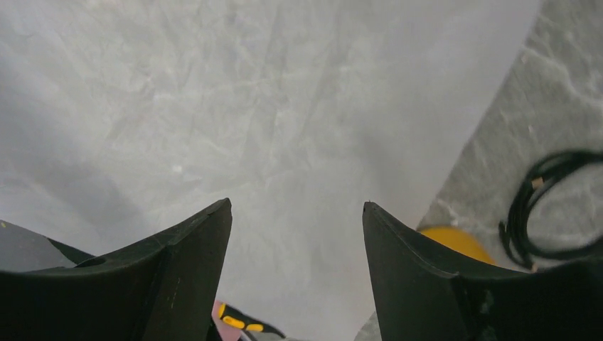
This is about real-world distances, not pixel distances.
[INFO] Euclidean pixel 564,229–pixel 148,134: 51.0 cm.
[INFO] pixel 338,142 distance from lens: 33.6 cm.
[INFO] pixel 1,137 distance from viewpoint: 32.5 cm.
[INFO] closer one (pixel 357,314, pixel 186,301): Pixel 186,301.
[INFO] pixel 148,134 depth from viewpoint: 33.1 cm.
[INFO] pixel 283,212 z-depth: 36.5 cm.
